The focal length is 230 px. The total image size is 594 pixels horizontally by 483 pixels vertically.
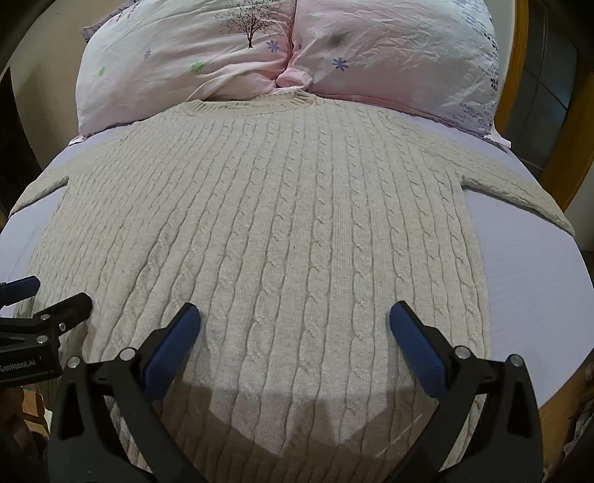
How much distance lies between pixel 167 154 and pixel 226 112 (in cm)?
11.6

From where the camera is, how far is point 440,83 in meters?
0.248

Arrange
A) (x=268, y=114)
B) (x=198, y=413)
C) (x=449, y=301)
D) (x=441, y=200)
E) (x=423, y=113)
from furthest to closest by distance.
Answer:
(x=423, y=113) > (x=268, y=114) > (x=441, y=200) > (x=449, y=301) > (x=198, y=413)

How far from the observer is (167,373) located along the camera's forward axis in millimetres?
71

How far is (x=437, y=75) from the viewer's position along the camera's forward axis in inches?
9.42

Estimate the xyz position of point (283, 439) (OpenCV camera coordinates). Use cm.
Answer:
(-0.6, 9.7, 8.1)

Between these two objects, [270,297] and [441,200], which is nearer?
[270,297]

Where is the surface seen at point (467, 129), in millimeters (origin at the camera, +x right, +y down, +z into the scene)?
(330, -218, 299)

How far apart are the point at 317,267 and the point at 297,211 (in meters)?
0.046

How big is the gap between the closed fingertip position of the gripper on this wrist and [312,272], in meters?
0.022

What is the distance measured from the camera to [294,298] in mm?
125

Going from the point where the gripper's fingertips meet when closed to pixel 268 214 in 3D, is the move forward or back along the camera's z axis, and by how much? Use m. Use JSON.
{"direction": "forward", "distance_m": 0.030}

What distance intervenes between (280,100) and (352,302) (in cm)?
31.1

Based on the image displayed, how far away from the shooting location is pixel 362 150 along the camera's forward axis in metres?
0.213

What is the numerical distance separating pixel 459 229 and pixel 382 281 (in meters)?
0.092

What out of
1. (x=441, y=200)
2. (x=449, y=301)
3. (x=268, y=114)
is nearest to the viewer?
(x=449, y=301)

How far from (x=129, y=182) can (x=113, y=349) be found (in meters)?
0.167

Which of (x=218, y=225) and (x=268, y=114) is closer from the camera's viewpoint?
(x=218, y=225)

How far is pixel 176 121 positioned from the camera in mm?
267

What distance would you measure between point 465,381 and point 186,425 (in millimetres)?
129

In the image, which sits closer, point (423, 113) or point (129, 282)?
point (129, 282)

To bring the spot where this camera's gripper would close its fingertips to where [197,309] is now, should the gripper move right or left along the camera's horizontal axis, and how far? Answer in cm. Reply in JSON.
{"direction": "left", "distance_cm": 5.4}

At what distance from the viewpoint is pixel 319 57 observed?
0.267 metres

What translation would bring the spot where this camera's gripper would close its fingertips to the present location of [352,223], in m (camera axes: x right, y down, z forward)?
(0.040, -0.051, 0.028)

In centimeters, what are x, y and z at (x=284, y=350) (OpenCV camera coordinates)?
(-0.6, 5.6, 10.9)

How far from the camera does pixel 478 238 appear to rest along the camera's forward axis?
15.7 cm

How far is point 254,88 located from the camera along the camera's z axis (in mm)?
299
